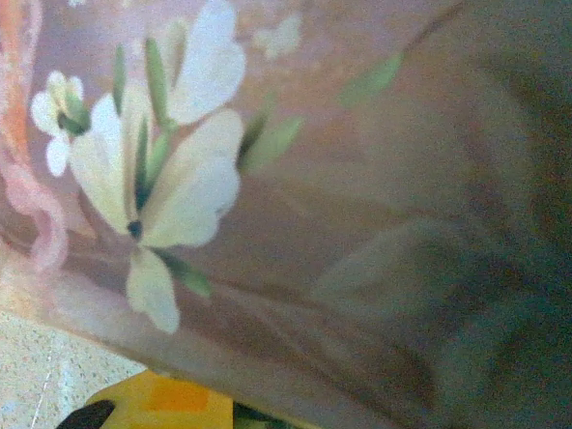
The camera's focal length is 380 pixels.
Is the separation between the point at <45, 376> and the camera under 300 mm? Yes
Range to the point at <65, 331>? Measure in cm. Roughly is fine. That's 21 cm.
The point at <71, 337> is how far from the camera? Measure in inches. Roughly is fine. Close to 8 in.
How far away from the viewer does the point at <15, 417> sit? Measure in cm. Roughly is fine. 25 cm from the camera.
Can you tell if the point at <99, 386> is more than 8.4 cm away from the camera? Yes
